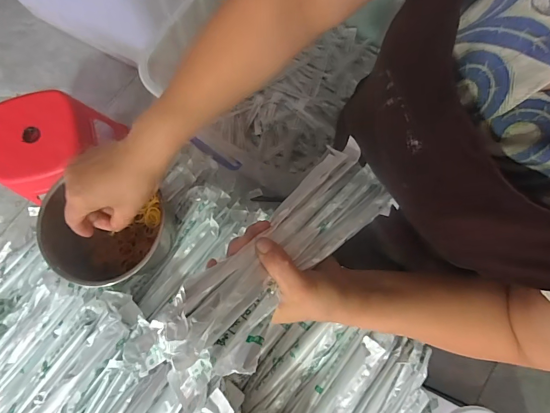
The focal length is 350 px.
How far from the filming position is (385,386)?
1.304ft

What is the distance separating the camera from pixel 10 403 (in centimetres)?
36.8

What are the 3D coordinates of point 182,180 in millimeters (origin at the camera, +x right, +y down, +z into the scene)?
(-121, -34, 466)

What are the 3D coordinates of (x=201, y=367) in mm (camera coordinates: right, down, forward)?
(-47, 102, 225)

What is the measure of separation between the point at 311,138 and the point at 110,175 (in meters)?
0.843

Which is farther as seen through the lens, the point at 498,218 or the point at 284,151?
the point at 284,151

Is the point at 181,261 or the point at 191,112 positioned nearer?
the point at 191,112

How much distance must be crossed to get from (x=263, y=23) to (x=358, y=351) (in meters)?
0.347

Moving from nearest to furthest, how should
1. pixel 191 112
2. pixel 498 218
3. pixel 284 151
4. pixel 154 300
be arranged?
pixel 498 218 → pixel 191 112 → pixel 154 300 → pixel 284 151

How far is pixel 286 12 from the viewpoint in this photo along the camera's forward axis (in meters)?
0.280

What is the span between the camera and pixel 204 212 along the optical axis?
453 millimetres

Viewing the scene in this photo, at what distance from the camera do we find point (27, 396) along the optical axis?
0.365 meters

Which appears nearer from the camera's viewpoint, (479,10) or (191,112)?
(479,10)

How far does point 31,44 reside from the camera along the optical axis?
1.319 meters

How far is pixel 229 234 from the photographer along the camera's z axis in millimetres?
443

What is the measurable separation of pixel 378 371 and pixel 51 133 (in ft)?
3.189

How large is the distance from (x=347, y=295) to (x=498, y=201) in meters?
0.138

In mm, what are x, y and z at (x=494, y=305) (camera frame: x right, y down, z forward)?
(187, 84, 302)

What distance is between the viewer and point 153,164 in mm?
310

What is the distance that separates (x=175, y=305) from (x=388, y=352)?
26.4 centimetres

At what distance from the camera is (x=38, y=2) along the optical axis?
115.6 centimetres

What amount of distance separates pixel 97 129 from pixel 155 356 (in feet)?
3.904

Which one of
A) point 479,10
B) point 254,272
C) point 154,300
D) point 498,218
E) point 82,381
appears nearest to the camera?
point 479,10
